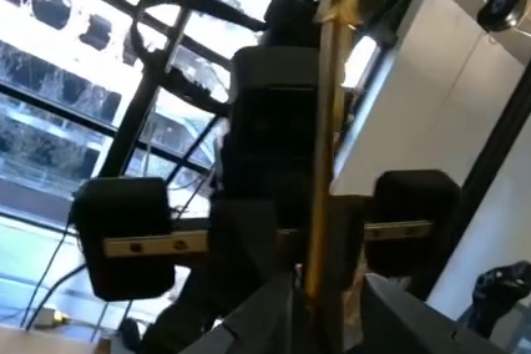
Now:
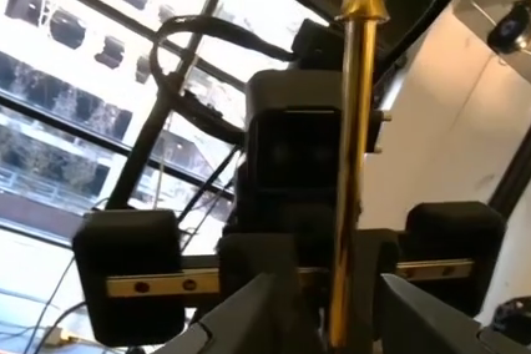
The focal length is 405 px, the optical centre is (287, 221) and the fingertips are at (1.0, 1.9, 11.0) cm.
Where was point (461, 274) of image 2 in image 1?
[422, 234]
